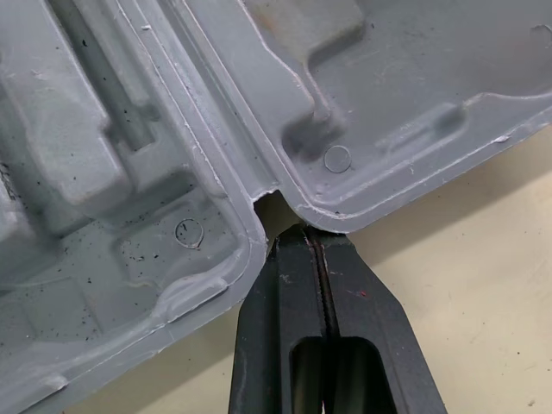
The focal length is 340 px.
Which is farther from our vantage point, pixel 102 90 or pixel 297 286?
pixel 102 90

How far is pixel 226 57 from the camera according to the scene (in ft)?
0.299

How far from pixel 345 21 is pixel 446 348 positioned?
0.334 ft

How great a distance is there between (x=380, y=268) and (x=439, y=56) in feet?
0.219

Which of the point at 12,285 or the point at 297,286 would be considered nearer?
the point at 297,286

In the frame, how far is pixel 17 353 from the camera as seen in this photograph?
9.0 centimetres

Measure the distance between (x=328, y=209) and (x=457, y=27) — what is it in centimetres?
7.3

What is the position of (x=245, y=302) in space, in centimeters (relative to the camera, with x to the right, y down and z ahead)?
(-0.7, 1.9, 6.7)

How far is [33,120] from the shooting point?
88 mm

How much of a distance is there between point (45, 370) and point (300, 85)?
98 millimetres

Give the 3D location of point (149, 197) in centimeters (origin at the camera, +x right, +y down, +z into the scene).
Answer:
(-3.5, -0.3, 9.3)

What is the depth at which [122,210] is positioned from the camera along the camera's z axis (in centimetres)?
9.2

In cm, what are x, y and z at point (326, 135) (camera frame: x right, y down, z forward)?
(1.4, -2.1, 9.6)

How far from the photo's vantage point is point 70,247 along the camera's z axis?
0.093m

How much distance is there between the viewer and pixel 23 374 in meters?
0.084

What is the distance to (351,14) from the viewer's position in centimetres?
10.1

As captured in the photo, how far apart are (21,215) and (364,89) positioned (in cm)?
10.2

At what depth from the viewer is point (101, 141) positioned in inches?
3.41

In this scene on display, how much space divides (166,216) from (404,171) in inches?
2.52

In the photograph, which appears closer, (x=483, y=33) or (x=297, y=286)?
(x=297, y=286)

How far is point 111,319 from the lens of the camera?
0.293ft
